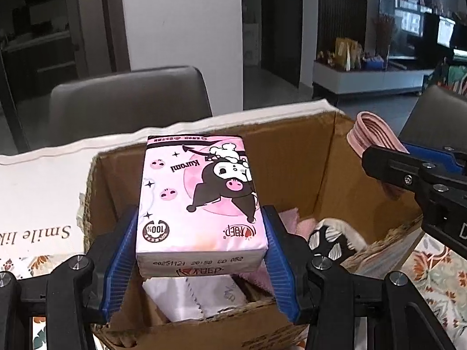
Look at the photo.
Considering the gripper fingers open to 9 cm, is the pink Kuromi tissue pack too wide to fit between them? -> no
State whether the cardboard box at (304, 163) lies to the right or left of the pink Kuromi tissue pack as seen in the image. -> right
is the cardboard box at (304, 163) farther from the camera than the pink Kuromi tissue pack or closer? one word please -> farther
